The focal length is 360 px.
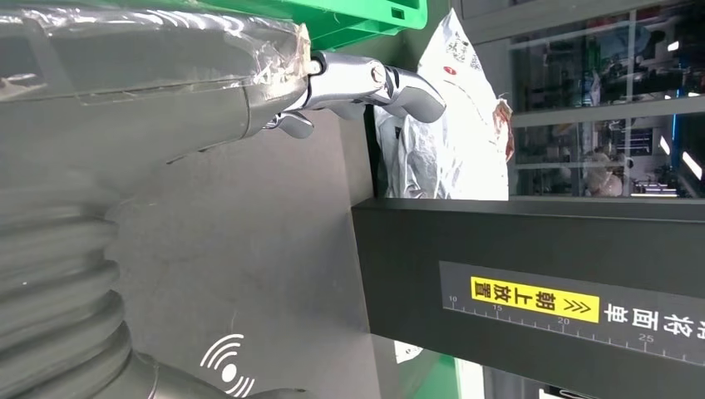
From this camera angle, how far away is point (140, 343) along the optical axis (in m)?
0.210
